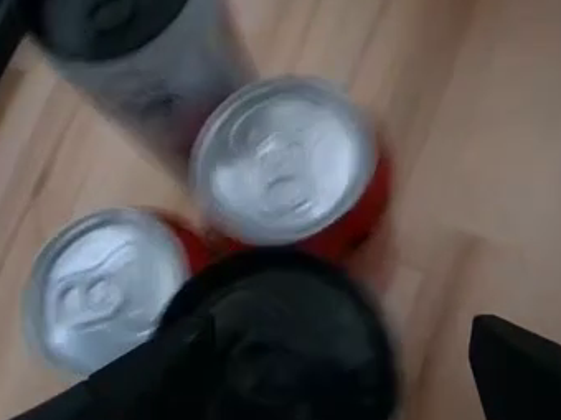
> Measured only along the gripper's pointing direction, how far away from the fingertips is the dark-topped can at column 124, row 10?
About 5.9cm
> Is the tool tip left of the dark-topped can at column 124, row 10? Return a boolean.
False
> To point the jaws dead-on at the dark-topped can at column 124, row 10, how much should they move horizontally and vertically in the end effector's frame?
Left 5.7cm, up 6.7cm
